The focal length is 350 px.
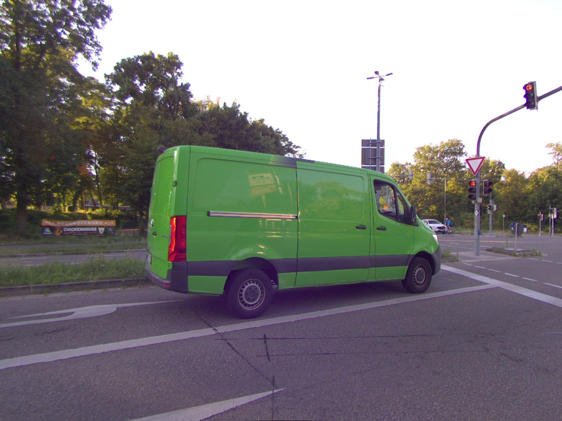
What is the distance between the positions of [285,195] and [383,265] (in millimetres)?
2401

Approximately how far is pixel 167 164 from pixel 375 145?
29.4 meters

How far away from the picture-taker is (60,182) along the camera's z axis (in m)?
21.1

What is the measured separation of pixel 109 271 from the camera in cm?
706

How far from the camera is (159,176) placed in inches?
192

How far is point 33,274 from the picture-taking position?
6.52 metres

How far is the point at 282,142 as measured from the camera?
63897 mm

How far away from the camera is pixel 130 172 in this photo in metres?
25.9

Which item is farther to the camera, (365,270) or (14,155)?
(14,155)

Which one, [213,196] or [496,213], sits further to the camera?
[496,213]

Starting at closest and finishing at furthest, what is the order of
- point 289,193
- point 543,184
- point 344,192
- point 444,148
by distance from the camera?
point 289,193
point 344,192
point 543,184
point 444,148

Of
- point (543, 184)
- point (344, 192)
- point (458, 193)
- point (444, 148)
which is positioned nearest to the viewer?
point (344, 192)

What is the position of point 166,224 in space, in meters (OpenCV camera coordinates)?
(-1.47, 0.17, 4.46)

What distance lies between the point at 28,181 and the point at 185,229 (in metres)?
19.9

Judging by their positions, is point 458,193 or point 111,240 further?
point 458,193

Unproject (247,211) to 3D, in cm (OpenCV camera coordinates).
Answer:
(-47, 1, 491)

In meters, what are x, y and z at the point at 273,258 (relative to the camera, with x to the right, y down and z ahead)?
(-0.11, 0.68, 5.10)

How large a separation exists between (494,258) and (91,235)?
20817mm

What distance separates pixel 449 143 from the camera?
250ft

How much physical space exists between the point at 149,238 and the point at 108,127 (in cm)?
4322

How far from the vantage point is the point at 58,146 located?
2035 cm

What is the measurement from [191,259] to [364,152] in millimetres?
29898

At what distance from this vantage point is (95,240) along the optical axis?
56.6ft
